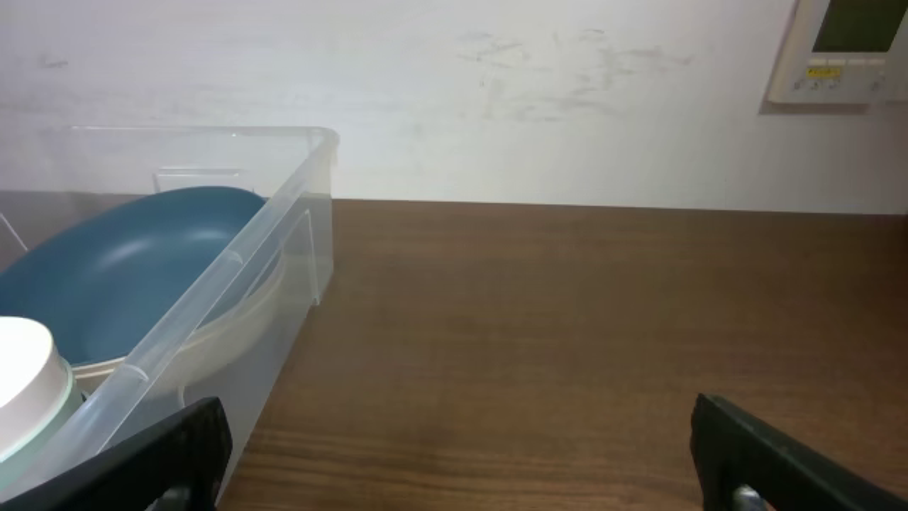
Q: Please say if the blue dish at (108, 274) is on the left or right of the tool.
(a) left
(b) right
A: a
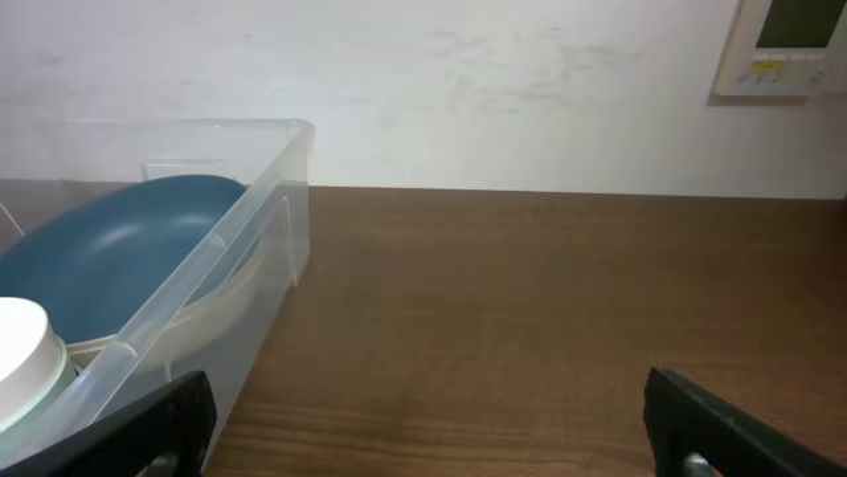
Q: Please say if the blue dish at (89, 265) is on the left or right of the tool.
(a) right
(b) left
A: b
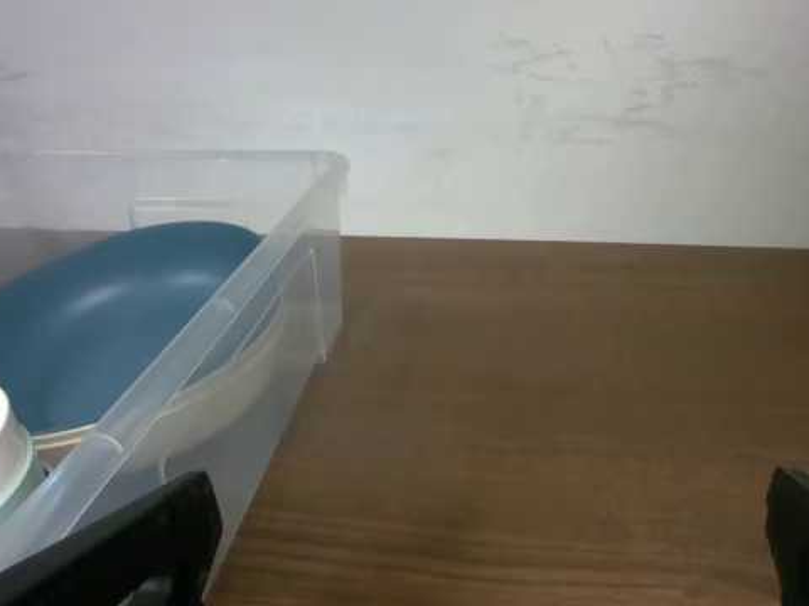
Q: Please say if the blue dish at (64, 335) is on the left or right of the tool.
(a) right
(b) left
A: b
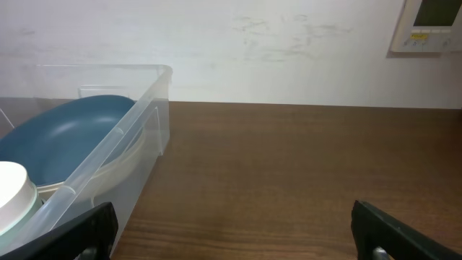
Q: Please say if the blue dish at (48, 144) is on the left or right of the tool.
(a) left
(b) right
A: a
